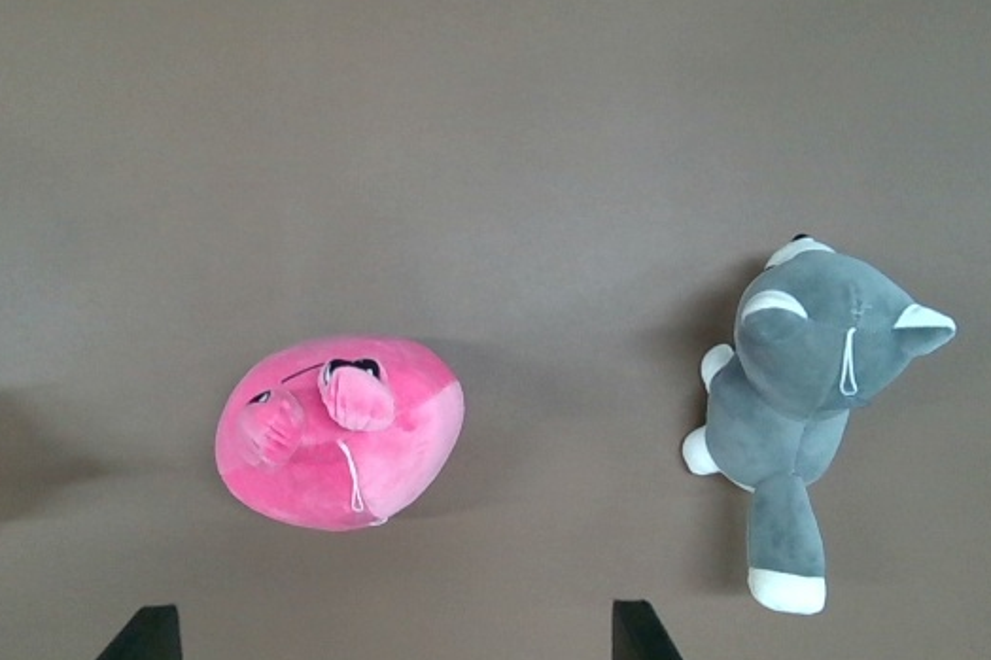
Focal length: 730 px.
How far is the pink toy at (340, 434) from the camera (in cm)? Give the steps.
Actual size ≈ 17.2 cm
Edge pixels: (218, 434), (456, 434)
Apparent size = 456 - 218 = 238 px
Distance = focal length * actual size / apparent size = 730 * 17.2 / 238 = 52.8 cm
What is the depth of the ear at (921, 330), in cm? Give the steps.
Actual size ≈ 3.1 cm
Edge pixels: (903, 349), (939, 313)
Apparent size = sqrt((939 - 903)^2 + (349 - 313)^2) = 51 px
Distance = focal length * actual size / apparent size = 730 * 3.1 / 51 = 44.4 cm
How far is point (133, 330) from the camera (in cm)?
64.4
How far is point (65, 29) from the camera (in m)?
0.643
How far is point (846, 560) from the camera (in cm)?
62.8
